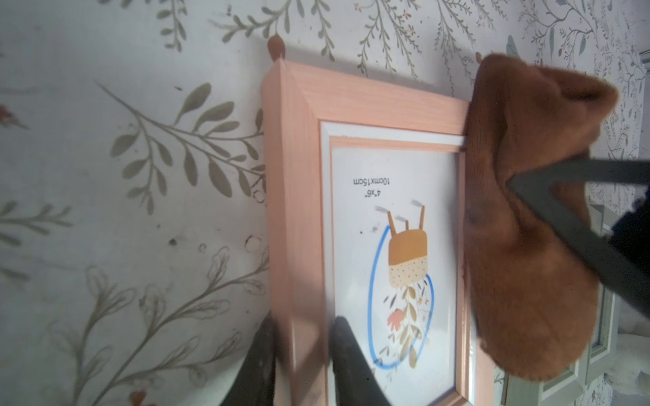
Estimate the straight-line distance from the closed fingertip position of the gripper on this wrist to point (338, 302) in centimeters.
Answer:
1.6

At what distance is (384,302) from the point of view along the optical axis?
0.111m

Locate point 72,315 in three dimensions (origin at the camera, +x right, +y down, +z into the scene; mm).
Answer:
(-69, 31, 66)

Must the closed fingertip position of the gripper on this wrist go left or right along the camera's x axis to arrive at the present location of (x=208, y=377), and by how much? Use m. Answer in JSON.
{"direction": "left", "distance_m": 0.037}

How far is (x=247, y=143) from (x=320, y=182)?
0.031 m

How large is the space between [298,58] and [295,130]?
4.0 cm

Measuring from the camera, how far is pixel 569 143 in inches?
3.72

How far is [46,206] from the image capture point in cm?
6.3

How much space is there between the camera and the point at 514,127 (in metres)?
0.105

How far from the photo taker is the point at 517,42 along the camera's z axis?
0.187 m

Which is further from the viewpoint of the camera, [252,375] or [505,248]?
[505,248]

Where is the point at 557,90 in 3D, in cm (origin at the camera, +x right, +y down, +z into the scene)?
(10.5, -4.4, 9.6)

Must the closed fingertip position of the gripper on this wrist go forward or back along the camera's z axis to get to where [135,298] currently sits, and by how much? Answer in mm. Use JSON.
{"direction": "back", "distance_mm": 22}

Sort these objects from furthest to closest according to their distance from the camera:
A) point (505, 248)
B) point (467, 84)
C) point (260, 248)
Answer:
1. point (467, 84)
2. point (505, 248)
3. point (260, 248)

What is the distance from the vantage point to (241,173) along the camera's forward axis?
87 mm

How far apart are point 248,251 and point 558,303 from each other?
145mm

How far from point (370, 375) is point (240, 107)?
92 millimetres

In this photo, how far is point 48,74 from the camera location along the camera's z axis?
2.45 inches

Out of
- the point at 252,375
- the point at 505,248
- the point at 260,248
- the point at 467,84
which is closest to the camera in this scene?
the point at 252,375

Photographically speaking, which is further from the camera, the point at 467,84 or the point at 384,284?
the point at 467,84

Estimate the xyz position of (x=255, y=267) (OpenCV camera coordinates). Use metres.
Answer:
(-0.021, 0.025, 0.090)

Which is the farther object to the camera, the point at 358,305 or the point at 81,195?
the point at 358,305

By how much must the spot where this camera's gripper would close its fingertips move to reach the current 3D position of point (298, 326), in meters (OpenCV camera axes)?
(-0.004, -0.011, -0.019)

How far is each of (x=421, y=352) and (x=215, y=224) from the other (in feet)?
0.420

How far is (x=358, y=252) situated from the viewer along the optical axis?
0.102 metres

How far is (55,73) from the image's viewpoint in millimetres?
63

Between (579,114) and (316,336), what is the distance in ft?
0.431
